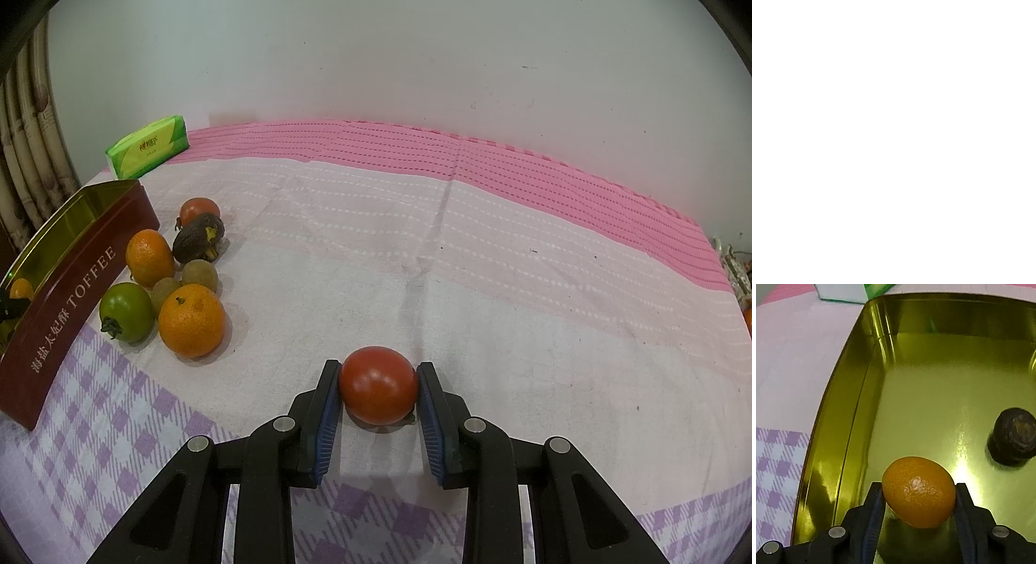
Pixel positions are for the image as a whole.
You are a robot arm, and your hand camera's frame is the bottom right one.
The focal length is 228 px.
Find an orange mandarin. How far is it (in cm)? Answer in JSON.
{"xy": [918, 496], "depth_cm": 10.3}
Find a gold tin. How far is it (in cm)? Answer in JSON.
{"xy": [832, 386], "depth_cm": 13.0}
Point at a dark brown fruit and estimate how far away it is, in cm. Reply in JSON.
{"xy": [1016, 436], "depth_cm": 13.3}
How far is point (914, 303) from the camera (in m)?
0.18
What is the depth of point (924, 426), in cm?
16.7
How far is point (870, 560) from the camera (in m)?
0.07
